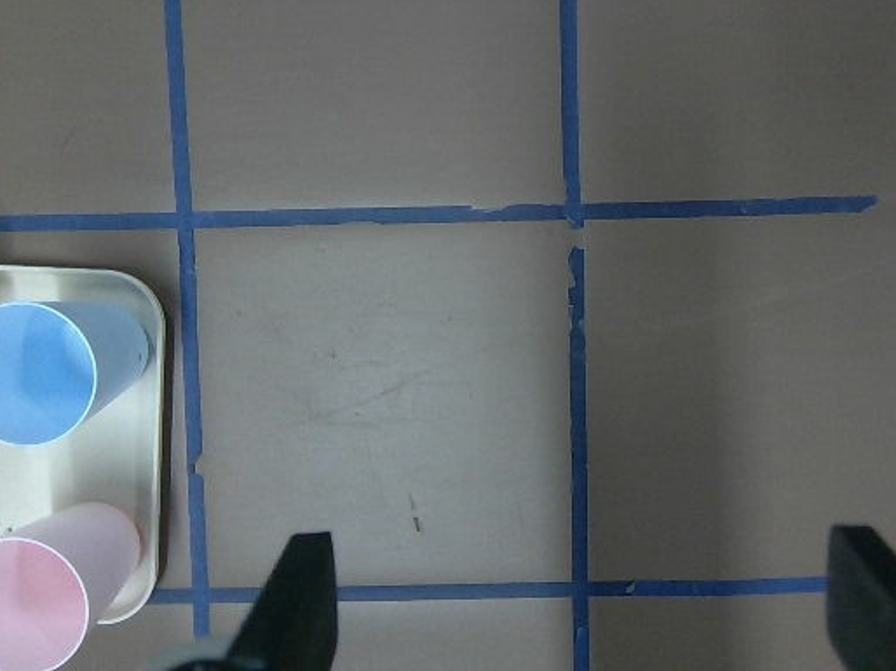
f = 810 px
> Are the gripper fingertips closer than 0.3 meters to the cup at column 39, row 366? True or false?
false
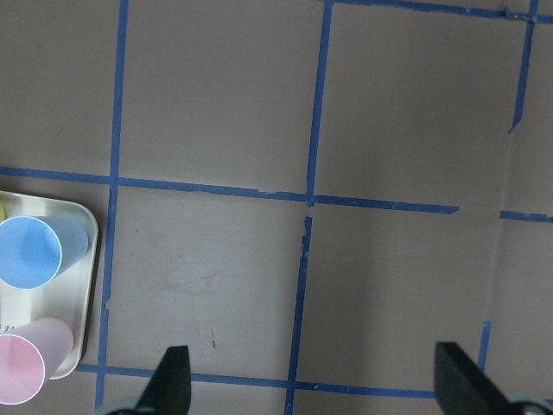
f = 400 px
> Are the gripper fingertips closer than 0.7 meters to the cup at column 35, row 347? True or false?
true
